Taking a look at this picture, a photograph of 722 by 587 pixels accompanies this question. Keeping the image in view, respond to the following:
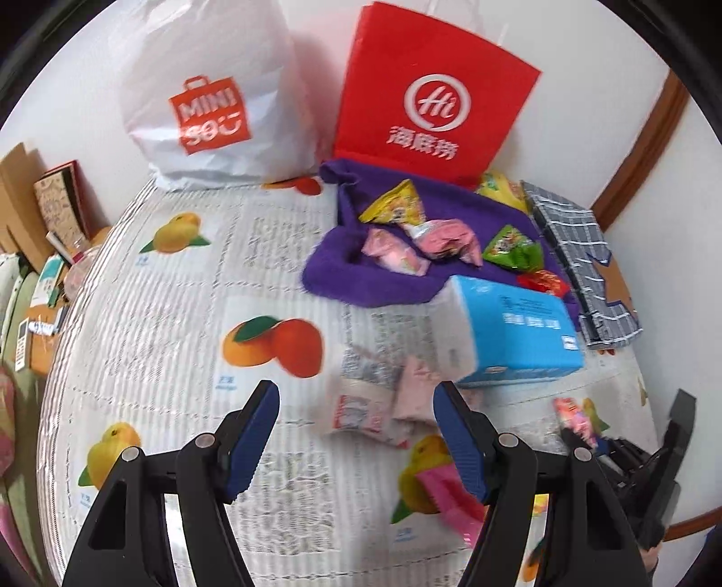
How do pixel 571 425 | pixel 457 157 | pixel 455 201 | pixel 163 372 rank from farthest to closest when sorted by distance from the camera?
pixel 455 201 → pixel 457 157 → pixel 571 425 → pixel 163 372

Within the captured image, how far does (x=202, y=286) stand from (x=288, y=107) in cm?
21.7

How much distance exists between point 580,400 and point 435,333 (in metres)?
0.227

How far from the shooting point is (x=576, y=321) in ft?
1.027

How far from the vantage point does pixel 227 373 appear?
0.192 meters

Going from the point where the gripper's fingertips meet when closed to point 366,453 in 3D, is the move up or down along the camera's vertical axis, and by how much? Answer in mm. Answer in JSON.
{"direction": "down", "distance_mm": 66}

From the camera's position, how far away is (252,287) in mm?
239

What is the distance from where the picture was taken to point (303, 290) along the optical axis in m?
0.249

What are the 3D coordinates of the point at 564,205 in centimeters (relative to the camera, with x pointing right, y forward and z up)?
(43.8, 43.0, 22.8)

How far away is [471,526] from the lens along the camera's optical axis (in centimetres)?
14.0

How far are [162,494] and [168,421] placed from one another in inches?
5.14

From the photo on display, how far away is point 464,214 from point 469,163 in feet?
0.265

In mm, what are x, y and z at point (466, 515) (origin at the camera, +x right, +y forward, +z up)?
(78, 147, -143)

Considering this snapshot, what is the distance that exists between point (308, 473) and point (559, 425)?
10.34 inches

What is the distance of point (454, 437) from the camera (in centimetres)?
8.6

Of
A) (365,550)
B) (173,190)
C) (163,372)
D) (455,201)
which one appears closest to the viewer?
(365,550)

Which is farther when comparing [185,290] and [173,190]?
[173,190]

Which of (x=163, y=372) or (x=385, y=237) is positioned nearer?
(x=163, y=372)

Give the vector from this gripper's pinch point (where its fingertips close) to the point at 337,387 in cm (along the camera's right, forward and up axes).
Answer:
(-1.3, 6.5, -1.8)

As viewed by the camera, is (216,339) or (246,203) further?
(246,203)

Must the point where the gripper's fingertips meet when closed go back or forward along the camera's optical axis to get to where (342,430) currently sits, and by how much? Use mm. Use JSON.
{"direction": "forward", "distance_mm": 44}

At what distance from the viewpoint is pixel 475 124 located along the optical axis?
0.927 feet

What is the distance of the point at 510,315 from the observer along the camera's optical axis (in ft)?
0.682

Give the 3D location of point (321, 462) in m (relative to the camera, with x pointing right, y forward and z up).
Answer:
(-0.025, 0.173, -0.104)

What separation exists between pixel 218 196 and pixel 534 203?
0.499 meters

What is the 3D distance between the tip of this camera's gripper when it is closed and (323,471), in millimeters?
87

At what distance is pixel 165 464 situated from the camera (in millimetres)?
62
